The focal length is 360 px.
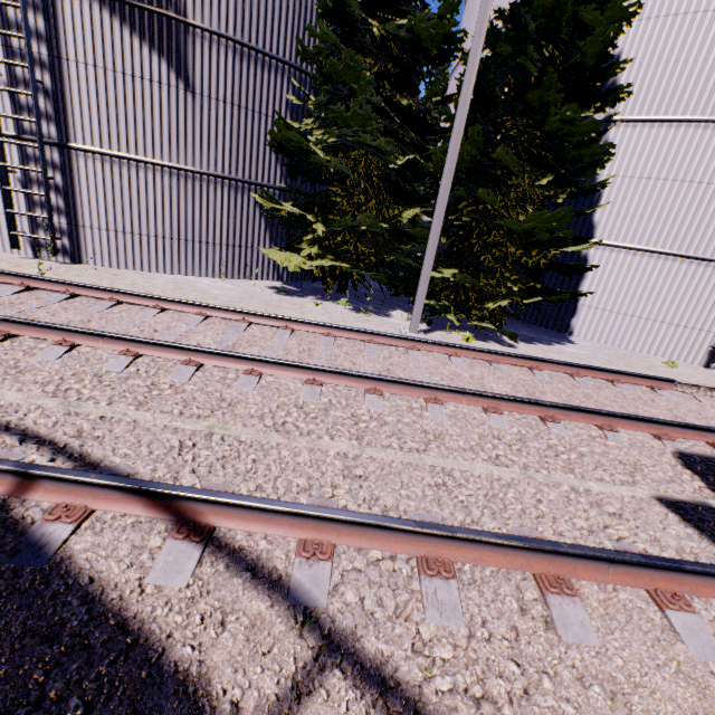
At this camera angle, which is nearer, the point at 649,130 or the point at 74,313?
the point at 74,313

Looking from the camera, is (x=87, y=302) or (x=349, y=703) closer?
(x=349, y=703)

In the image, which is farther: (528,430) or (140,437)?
(528,430)

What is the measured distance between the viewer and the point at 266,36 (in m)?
9.18

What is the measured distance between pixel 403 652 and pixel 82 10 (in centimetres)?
1247

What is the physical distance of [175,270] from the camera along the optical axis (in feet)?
33.4

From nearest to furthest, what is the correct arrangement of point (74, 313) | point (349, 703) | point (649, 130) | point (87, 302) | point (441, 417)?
1. point (349, 703)
2. point (441, 417)
3. point (74, 313)
4. point (87, 302)
5. point (649, 130)

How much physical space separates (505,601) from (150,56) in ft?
39.2

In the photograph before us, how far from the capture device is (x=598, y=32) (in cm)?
742

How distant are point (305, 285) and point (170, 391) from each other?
27.7 feet

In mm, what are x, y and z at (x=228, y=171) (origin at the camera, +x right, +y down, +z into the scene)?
(-3547, -5114, 9828)

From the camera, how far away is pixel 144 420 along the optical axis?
3.58m

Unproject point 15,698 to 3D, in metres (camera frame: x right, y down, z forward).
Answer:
(-1.39, 1.38, 1.45)

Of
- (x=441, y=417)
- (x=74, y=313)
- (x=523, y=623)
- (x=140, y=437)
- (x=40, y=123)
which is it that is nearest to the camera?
(x=523, y=623)

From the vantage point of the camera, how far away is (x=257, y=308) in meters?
8.21

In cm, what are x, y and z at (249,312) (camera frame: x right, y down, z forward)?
(-195, -82, 648)

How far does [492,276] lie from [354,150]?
5016mm

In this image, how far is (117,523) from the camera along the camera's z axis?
2254 mm

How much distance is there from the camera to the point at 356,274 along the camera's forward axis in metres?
10.5

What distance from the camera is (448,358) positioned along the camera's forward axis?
21.5 ft

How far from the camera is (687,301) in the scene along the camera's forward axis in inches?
385

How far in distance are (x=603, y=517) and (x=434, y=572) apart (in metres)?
1.92

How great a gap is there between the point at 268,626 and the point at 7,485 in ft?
6.33
